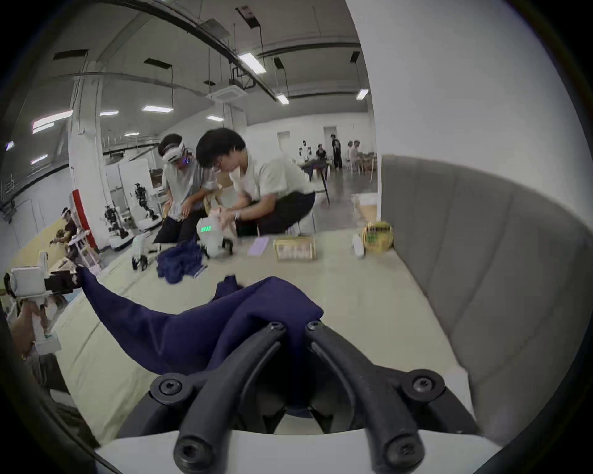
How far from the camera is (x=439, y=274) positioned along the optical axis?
1.121 feet

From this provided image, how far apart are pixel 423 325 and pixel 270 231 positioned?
84.2 centimetres

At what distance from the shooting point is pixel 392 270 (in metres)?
0.552

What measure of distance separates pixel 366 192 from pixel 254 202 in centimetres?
308.4

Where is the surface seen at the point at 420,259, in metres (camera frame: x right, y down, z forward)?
(0.376, 0.068, 0.444)

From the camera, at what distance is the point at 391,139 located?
77.8cm

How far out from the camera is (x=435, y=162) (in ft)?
1.090

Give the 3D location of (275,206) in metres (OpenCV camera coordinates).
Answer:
(-0.121, -0.177, 1.002)

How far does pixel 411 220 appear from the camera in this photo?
1.591ft

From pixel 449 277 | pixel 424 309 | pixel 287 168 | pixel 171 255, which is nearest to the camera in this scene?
pixel 449 277

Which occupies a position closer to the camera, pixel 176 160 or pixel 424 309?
pixel 424 309

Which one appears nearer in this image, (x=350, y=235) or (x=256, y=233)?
(x=350, y=235)

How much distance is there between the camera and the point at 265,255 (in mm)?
750

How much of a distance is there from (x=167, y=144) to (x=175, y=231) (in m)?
0.691

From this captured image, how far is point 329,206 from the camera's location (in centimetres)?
287.0

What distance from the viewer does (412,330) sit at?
0.332 meters

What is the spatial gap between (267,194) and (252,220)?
0.584 feet

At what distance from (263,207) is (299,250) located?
388 millimetres

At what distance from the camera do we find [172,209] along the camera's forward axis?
4.167 feet

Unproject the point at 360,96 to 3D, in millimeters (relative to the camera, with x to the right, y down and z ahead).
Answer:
(2688, -5963, 5520)

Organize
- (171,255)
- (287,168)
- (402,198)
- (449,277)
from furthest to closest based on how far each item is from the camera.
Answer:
(287,168) > (171,255) > (402,198) > (449,277)

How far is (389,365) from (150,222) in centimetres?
451.8

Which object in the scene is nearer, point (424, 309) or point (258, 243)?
point (424, 309)
